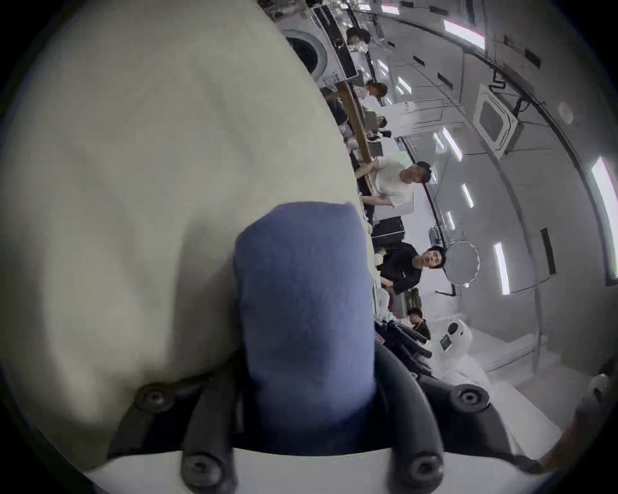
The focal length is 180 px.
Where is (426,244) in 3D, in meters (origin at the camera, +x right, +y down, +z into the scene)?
(4.326, -0.110, 5.888)

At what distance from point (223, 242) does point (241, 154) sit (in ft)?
0.18

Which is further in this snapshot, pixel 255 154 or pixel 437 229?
pixel 437 229

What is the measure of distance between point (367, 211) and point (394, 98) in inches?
271.75

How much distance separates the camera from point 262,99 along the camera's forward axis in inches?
4.86

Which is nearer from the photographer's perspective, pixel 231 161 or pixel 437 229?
pixel 231 161

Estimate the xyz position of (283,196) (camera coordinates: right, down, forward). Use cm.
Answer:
(-2.0, -3.8, 13.2)

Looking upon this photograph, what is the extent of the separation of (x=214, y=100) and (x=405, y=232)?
698.0 centimetres

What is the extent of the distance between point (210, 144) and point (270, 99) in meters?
0.12

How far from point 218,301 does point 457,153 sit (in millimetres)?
5851

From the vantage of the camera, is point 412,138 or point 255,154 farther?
point 412,138

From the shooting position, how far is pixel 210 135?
7.1 cm

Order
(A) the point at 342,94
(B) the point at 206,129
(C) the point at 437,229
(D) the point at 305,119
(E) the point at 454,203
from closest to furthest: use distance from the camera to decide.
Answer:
(B) the point at 206,129 → (D) the point at 305,119 → (A) the point at 342,94 → (E) the point at 454,203 → (C) the point at 437,229

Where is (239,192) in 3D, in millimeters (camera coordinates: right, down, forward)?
(-36, -29, 88)

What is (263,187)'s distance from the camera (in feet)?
0.36

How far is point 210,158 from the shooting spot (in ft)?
0.23

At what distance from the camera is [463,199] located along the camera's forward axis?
4535mm

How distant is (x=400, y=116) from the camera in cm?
477.9

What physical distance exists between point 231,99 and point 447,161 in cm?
781.8

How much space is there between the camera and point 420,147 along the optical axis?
606.5 cm

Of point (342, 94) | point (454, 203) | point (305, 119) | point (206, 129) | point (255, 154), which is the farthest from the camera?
point (454, 203)

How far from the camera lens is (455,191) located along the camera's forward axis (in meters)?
4.88

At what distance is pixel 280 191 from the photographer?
0.424ft
